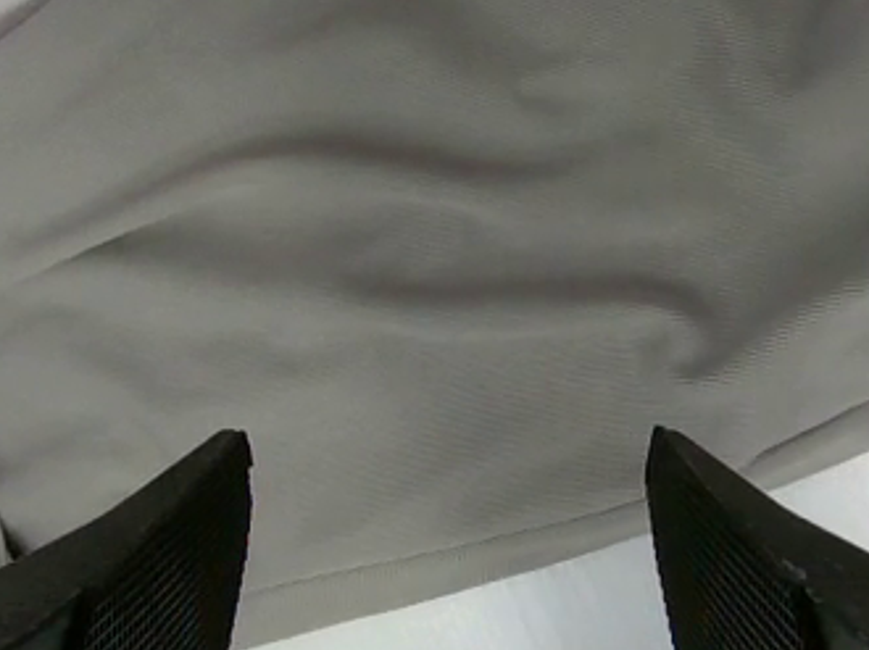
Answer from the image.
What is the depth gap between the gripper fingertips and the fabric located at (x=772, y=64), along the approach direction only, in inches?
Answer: 4.5
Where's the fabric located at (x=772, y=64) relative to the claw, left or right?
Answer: right
